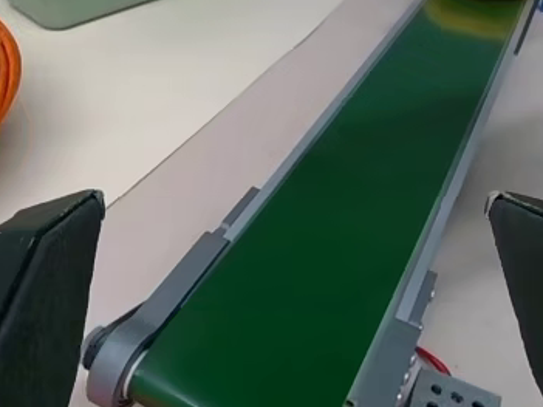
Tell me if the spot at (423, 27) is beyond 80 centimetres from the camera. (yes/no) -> no
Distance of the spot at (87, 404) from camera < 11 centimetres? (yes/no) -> no
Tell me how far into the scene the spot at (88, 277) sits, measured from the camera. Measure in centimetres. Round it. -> 10 centimetres
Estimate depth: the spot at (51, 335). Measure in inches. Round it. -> 3 inches
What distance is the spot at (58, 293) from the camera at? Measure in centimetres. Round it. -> 8 centimetres
